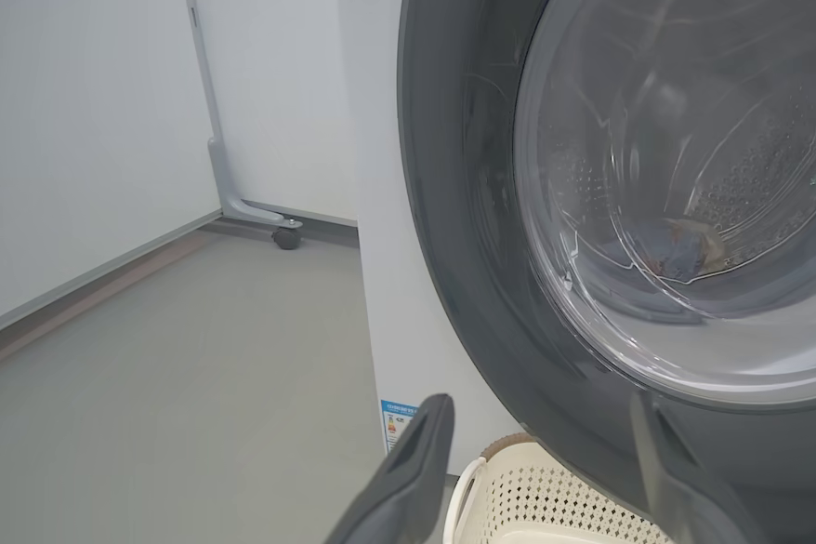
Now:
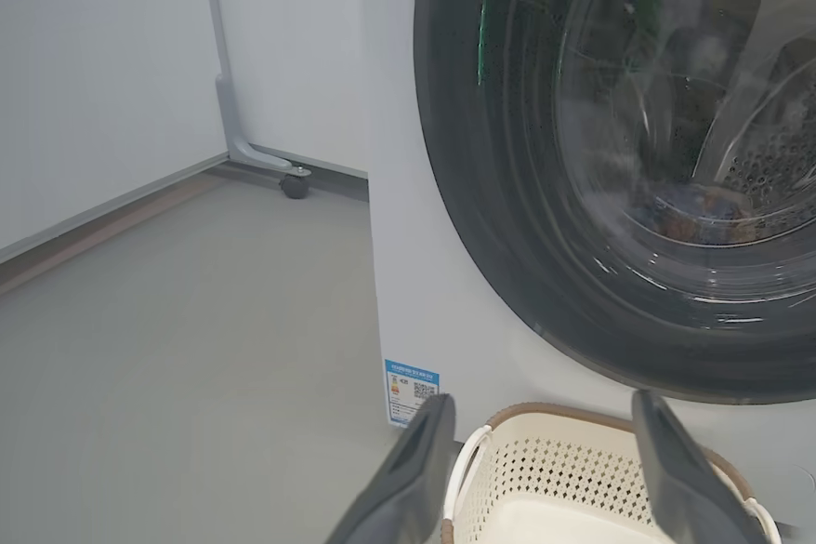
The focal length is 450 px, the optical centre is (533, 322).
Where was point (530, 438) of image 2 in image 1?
[524, 467]
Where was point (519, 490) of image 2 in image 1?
[517, 519]
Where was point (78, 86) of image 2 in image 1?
[77, 155]
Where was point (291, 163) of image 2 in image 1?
[283, 216]
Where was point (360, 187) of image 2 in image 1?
[350, 235]
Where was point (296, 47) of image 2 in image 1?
[284, 108]
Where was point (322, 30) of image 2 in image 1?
[309, 91]
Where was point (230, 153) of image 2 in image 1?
[223, 210]
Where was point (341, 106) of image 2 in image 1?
[329, 160]
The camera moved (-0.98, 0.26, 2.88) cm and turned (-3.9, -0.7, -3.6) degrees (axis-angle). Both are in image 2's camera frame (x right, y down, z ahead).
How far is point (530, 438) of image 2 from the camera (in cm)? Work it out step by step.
Same point in image 1: (524, 467)
Lens distortion: small
With the camera's turn undone = (524, 467) rotated by (3.9, 0.7, 3.6) degrees = (522, 433)
Parallax in x = 522 - 530 = -8 px, too small to triangulate
Depth ≈ 49.0 cm
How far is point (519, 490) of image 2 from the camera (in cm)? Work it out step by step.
Same point in image 1: (517, 519)
Lens distortion: small
With the camera's turn undone = (517, 519) rotated by (3.9, 0.7, 3.6) degrees = (512, 482)
Parallax in y = 482 - 490 = -8 px, too small to triangulate
Depth ≈ 52.6 cm
